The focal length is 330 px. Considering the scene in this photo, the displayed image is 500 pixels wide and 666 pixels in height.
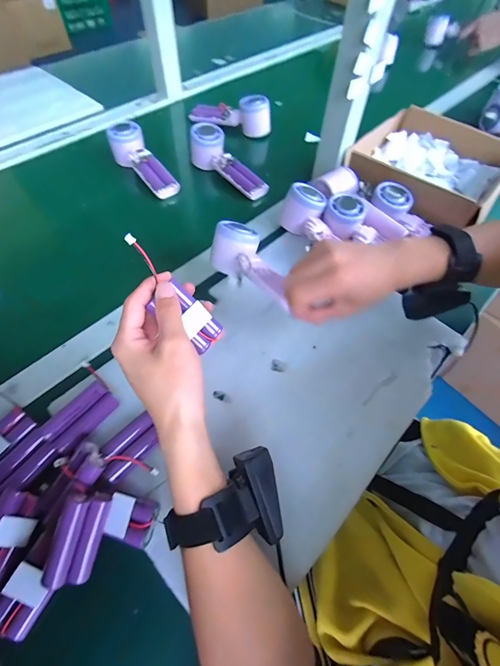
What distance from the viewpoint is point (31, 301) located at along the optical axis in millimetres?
774

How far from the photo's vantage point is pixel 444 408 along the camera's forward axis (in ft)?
3.722

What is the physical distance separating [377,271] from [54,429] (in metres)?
0.345

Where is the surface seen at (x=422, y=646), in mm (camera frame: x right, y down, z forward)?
(175, 319, 333)

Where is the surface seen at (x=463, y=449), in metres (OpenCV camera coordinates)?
(0.304, 0.166, 0.468)

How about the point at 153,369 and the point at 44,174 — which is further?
the point at 44,174

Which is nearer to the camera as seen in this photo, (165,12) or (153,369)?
(153,369)

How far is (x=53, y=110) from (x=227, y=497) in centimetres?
80.0

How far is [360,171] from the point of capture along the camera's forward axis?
512 mm

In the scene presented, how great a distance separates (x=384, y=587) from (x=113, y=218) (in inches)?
34.29

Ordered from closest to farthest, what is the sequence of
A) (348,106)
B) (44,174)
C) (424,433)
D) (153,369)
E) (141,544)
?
(153,369) < (141,544) < (348,106) < (424,433) < (44,174)

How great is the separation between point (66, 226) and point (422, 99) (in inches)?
44.81

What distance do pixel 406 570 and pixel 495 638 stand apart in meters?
0.176

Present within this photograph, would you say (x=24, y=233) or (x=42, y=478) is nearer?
(x=42, y=478)

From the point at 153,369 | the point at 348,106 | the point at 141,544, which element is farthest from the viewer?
the point at 348,106

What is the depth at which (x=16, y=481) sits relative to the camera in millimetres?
285

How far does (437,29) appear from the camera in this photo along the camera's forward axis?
91.4cm

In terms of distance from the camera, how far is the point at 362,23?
373 millimetres

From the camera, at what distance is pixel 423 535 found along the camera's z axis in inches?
15.37

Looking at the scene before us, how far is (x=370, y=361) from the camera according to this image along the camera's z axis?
1.262ft

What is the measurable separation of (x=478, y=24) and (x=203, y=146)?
864mm

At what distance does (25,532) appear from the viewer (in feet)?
0.913

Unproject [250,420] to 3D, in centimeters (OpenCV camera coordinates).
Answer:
(0.1, 9.4, 35.2)
